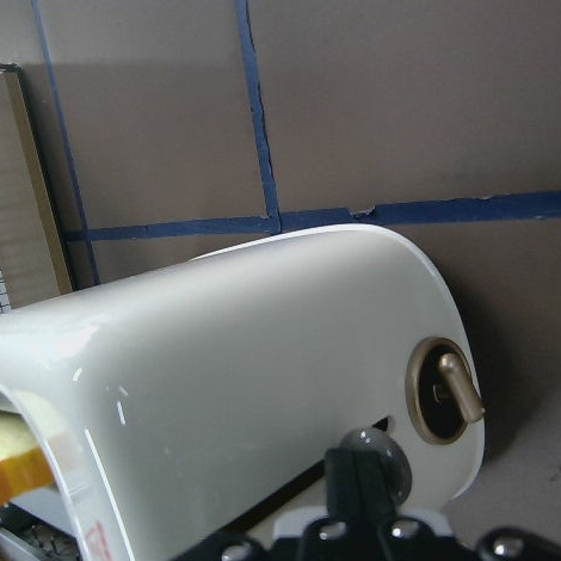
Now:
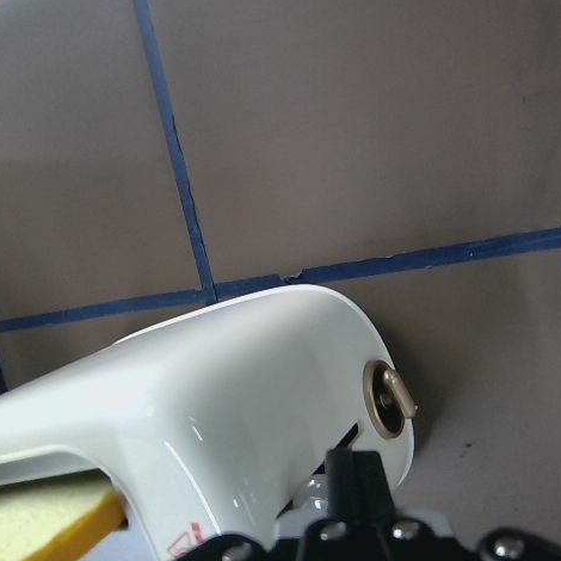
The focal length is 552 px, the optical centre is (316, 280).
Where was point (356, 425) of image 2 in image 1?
[385, 420]
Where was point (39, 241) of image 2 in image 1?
[126, 149]
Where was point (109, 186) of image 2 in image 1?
[184, 90]
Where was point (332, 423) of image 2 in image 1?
[340, 416]
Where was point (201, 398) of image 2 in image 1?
[135, 360]
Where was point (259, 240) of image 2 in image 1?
[329, 163]
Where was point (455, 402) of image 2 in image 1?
[552, 410]
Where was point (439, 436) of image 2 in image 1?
[525, 448]
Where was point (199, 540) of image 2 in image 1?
[104, 544]
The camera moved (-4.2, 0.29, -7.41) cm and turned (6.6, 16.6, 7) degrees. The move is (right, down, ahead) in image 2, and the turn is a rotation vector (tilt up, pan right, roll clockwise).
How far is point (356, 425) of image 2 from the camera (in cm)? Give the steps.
Same point in image 1: (385, 420)
Lens distortion: small
Without the rotation = (385, 420) rotated by (-6.6, -16.6, -7) degrees = (245, 491)
Disparity in x = 245 − 356 = -111 px
Pixels from centre = 245 − 316 = -71 px
Depth = (focal length × move right − pixels from centre × move ahead) ÷ disparity = (552 × (-4.2) − (-71) × (-7.41)) ÷ (-111) = (-2318.4 − 526.11) ÷ (-111) = -2844.51 ÷ (-111) = 25.6 cm
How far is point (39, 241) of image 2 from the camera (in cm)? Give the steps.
Same point in image 1: (126, 149)
Lens distortion: small
Without the rotation = (126, 149) rotated by (-6.6, -16.6, -7) degrees = (-86, 237)
Disparity in x = -86 − 39 = -125 px
Pixels from centre = -86 − 316 = -402 px
Depth = (focal length × move right − pixels from centre × move ahead) ÷ disparity = (552 × (-4.2) − (-402) × (-7.41)) ÷ (-125) = (-2318.4 − 2978.82) ÷ (-125) = -5297.22 ÷ (-125) = 42.4 cm
